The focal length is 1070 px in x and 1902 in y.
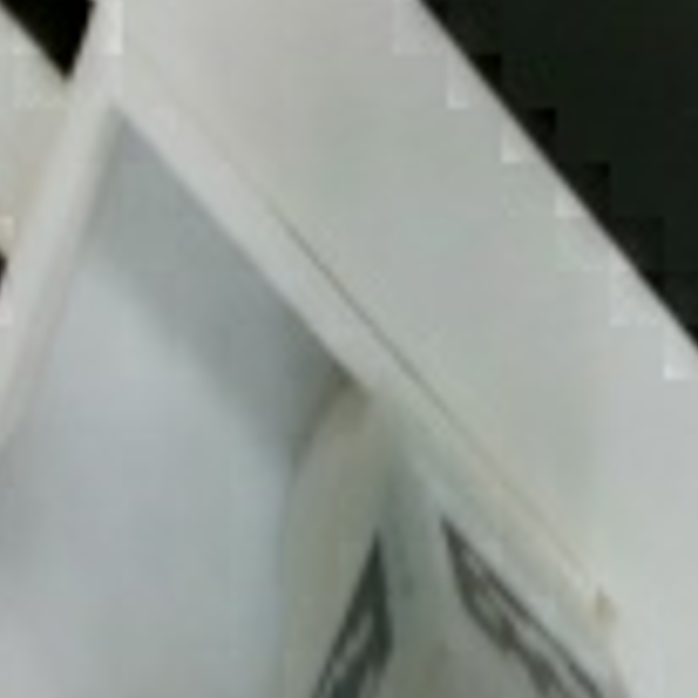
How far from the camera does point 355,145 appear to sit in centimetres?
12.2

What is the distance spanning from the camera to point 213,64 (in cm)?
12.1

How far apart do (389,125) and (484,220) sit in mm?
13

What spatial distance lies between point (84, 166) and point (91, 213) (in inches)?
0.86

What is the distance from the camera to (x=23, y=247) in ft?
0.404

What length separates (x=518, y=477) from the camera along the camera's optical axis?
0.127 metres

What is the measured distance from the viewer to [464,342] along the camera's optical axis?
0.125 metres

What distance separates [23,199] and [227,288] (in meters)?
0.029

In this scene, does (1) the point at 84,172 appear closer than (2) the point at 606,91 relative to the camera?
Yes

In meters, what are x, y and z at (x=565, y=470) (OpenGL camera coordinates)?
(0.026, -0.008, -0.127)

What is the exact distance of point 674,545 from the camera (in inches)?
5.07

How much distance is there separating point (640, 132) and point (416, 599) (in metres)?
0.081

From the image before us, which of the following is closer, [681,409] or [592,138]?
[681,409]

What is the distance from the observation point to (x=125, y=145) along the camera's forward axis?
0.148m

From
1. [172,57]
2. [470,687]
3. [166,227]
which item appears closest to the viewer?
[470,687]

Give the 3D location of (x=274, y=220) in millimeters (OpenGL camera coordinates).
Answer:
(-8, 8, -123)

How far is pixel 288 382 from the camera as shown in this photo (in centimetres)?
15.2

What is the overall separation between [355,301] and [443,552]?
3.3 centimetres

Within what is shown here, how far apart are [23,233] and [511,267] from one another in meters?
0.055

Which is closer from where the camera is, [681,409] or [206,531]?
[681,409]

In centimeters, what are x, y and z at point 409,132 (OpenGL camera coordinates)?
(0.7, 1.4, -12.2)

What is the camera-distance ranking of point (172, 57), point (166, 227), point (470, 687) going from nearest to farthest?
point (470, 687) → point (172, 57) → point (166, 227)

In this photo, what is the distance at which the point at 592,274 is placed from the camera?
0.125 metres
